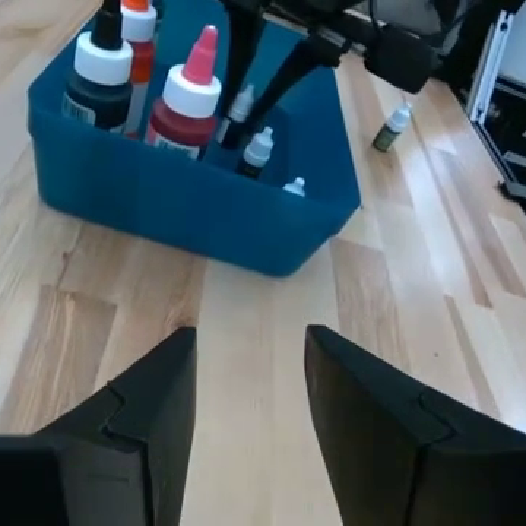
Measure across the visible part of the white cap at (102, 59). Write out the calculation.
Physical span ~ 2.7 cm
Edges: (74, 54), (130, 65)
Span in the image = sqrt((130 - 74)**2 + (65 - 54)**2) = 57 px
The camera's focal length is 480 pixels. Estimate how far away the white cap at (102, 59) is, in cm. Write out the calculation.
Distance from the camera = focal length * physical span / span in the image = 480 * 2.7 / 57 = 22.7 cm
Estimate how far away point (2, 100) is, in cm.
34.0
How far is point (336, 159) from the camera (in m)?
0.31
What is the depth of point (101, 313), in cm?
24.6
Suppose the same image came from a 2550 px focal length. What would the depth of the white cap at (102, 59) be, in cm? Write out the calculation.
Distance from the camera = focal length * physical span / span in the image = 2550 * 2.7 / 57 = 120.8 cm
